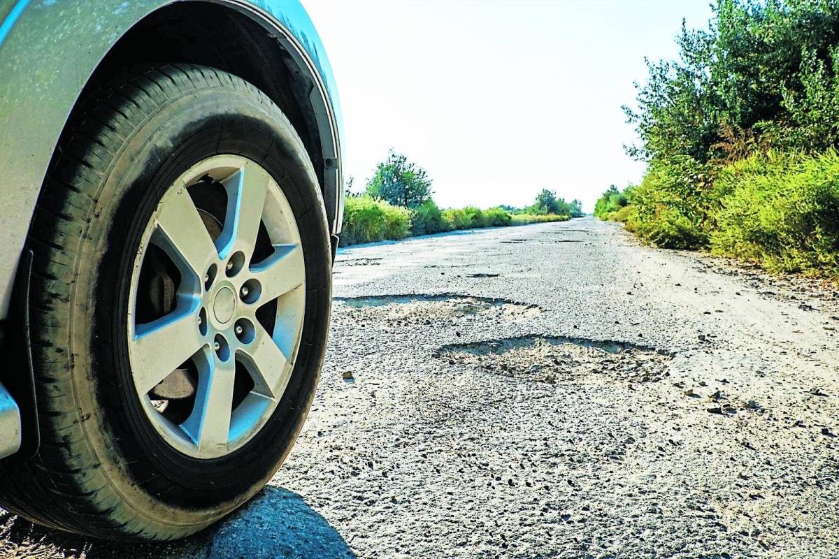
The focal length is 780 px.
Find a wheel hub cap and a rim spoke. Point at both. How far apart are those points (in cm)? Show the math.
Wheel hub cap: pixel (218, 306), depth ≈ 116.4 cm
Rim spoke: pixel (244, 209), depth ≈ 118.3 cm
Gap across the image ≈ 15.2 cm
Depth gap = 118.3 − 116.4 = 1.9 cm
Straight-line distance = √(gap across the image² + depth gap²) = √(15.2² + 1.9²) = 15.3 cm
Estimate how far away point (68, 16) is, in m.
1.051
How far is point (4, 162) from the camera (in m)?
1.027
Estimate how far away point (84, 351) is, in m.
1.060
